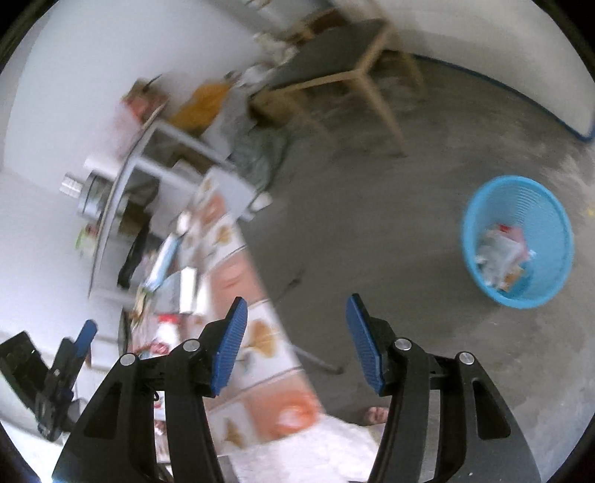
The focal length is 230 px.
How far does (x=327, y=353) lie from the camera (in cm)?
67.6

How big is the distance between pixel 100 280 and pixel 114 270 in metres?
0.210

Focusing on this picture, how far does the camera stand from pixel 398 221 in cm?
66.1

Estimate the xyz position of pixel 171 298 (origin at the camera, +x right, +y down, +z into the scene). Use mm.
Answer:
(-223, 96, 363)

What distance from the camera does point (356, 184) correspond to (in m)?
0.817

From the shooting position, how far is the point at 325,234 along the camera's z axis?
0.843 m

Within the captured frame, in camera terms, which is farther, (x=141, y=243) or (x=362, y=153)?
(x=141, y=243)

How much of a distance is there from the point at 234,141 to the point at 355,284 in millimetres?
999

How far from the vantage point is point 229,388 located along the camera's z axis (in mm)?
228

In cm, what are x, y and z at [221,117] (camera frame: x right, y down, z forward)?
(-52.0, -90.9, 138.7)

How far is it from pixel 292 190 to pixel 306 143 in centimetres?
29.7

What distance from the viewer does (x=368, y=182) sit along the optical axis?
2.570ft

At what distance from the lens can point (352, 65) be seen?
16.46 inches

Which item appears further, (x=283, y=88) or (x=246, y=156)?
(x=246, y=156)

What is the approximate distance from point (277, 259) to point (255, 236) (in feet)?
0.733

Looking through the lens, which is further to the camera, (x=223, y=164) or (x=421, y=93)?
(x=223, y=164)

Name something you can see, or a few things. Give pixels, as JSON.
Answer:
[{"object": "blue basket", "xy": [550, 223]}]

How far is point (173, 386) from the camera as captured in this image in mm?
51
